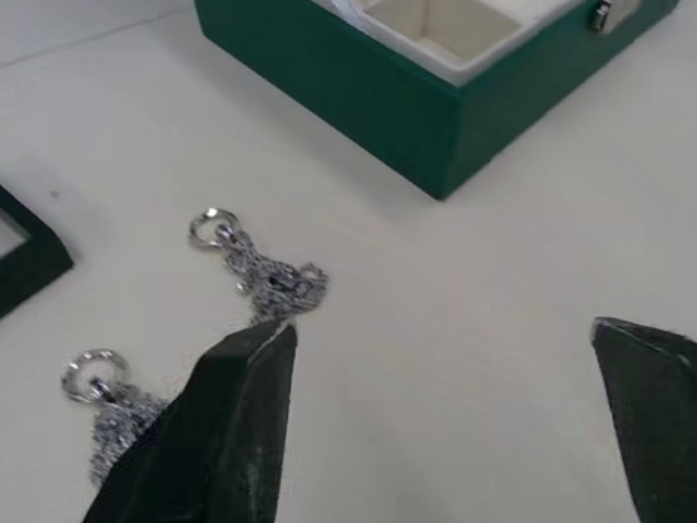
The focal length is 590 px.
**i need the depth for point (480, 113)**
Seen from the camera, point (480, 113) lies at a depth of 9.0 inches.

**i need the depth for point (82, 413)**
Seen from the camera, point (82, 413) lies at a depth of 8.4 inches.

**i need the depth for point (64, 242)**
Seen from the camera, point (64, 242) lies at a depth of 9.8 inches.

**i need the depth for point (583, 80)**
Seen from the camera, point (583, 80) lies at a depth of 11.7 inches.

